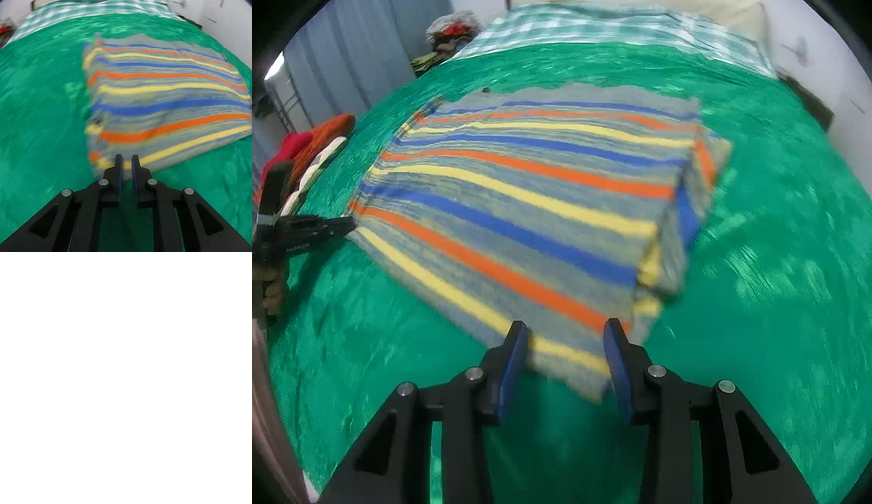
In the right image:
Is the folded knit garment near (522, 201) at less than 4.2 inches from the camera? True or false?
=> False.
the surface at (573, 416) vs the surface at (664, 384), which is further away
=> The surface at (573, 416).
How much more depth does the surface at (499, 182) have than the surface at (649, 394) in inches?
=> 3.3 inches.
